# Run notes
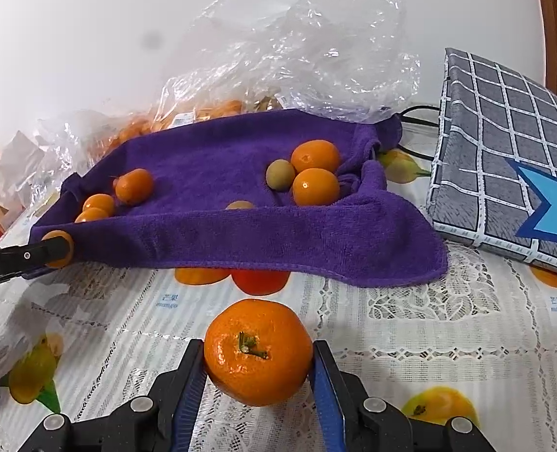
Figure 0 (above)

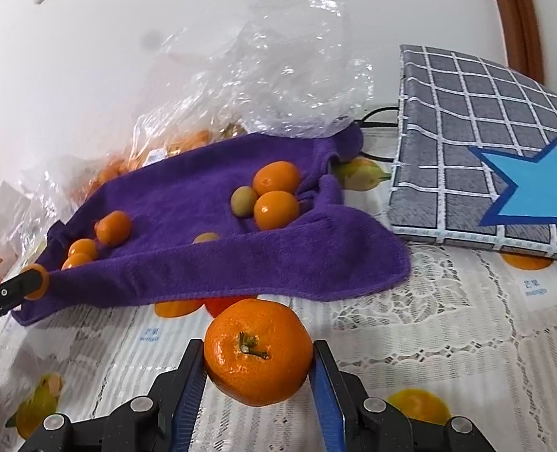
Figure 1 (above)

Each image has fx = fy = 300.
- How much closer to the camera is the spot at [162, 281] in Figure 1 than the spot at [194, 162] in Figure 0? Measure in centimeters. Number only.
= 14.3
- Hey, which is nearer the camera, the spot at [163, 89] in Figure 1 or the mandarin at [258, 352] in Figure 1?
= mandarin at [258, 352] in Figure 1
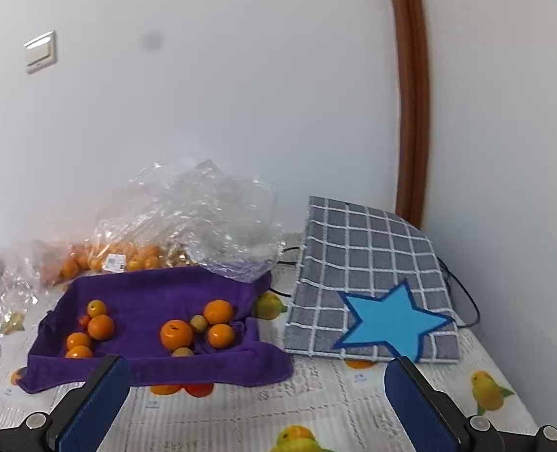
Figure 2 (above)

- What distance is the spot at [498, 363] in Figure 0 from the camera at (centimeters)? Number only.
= 10.5
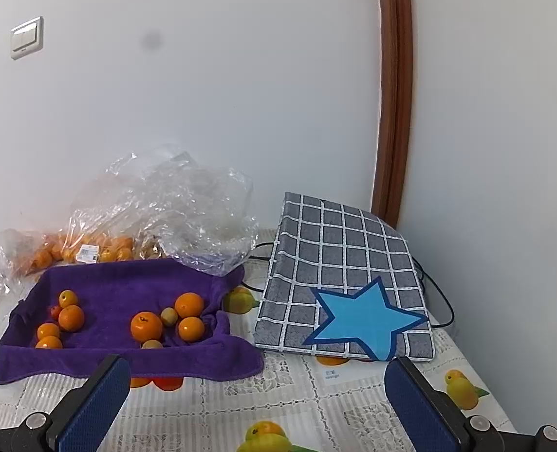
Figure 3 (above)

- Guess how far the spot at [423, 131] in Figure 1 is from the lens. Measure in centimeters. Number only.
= 23.9
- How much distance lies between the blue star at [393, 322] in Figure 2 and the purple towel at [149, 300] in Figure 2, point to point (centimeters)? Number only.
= 38.3
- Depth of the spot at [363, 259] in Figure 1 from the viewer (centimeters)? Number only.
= 16.2
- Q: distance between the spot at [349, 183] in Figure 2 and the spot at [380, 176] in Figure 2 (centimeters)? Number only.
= 8.0
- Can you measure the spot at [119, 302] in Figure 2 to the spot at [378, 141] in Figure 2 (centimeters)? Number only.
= 62.6
